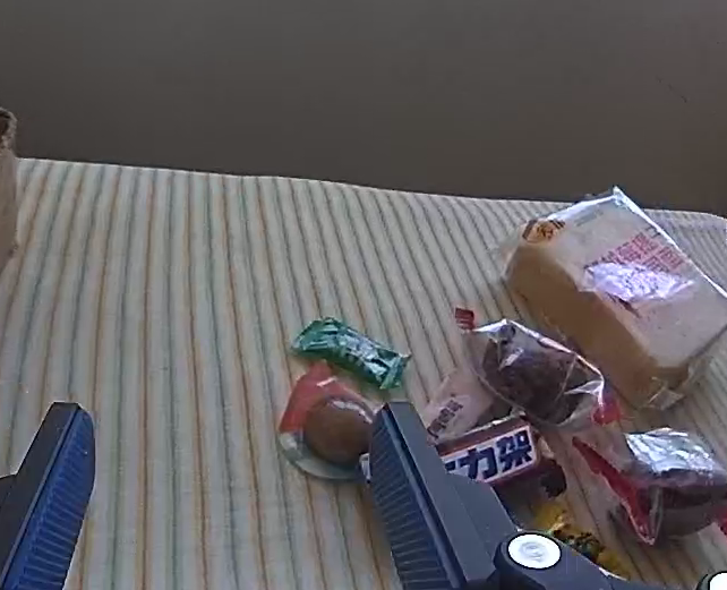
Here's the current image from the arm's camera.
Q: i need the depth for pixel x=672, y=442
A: About 25.6 centimetres.
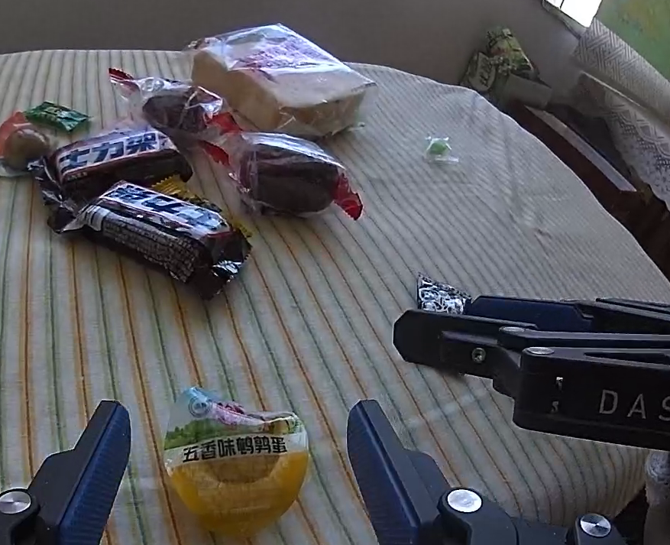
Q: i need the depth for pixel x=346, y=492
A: About 13.6 centimetres.
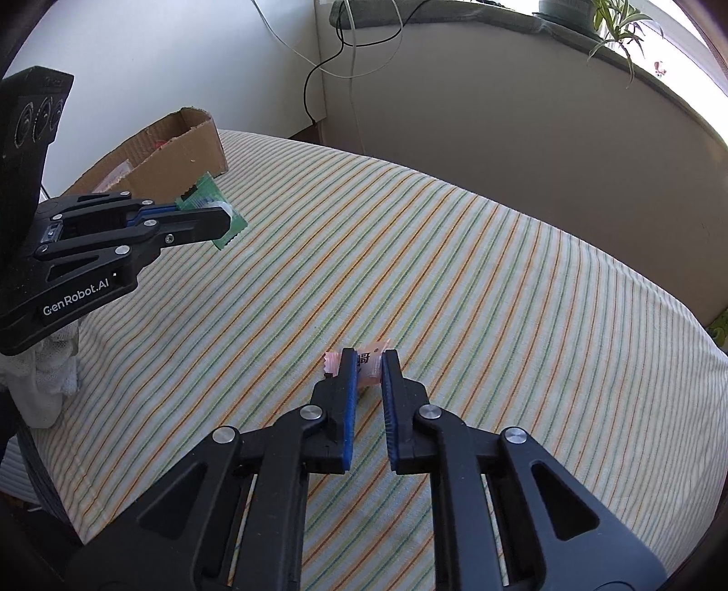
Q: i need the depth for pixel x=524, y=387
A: About 12.2 centimetres.
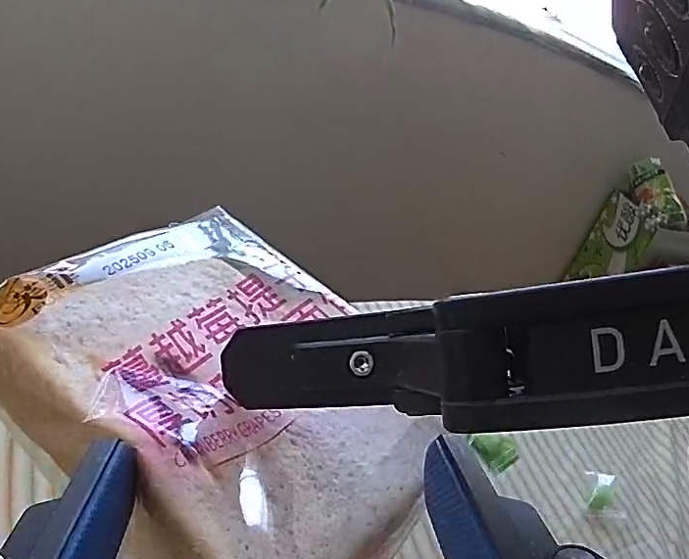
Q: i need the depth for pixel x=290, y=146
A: About 67.8 centimetres.
